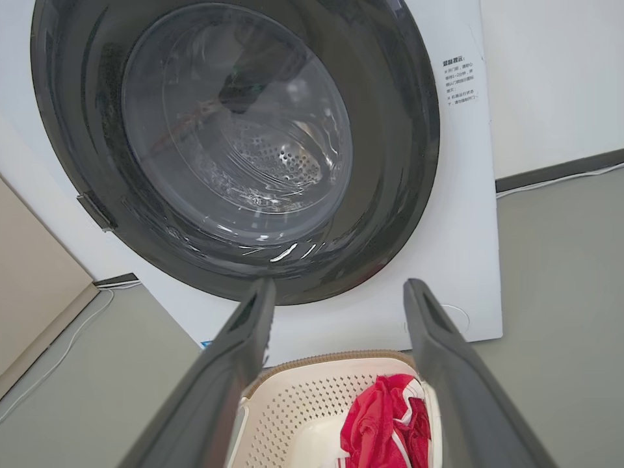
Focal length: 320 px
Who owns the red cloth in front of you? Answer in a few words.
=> Can't tell from the photo
Distance from the basket @ (x=309, y=403) to the surface at (x=36, y=61)? In cm, please. Answer in JSON.
=> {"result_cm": 59.9}
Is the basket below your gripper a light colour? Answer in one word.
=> Yes
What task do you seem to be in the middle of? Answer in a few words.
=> Moving laundry between basket and washer
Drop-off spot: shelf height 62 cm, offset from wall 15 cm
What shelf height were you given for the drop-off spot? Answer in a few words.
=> 62 cm
